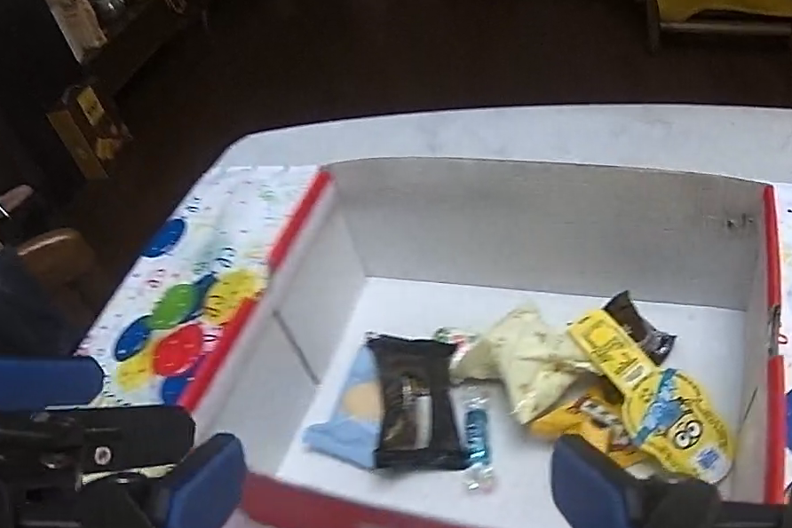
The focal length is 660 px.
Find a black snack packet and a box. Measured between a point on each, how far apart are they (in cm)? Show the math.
Black snack packet: pixel (416, 410), depth ≈ 37.1 cm
Box: pixel (407, 246), depth ≈ 46.0 cm
Offset across the image ≈ 9.9 cm
Depth offset = 46.0 - 37.1 = 8.9 cm
Distance = √(offset across the image² + depth offset²) = √(9.9² + 8.9²) = 13.3 cm
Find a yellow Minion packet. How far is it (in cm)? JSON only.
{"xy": [669, 414], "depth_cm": 33.9}
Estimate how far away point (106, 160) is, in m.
2.271
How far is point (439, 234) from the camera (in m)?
0.443
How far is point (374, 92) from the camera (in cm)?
212.4
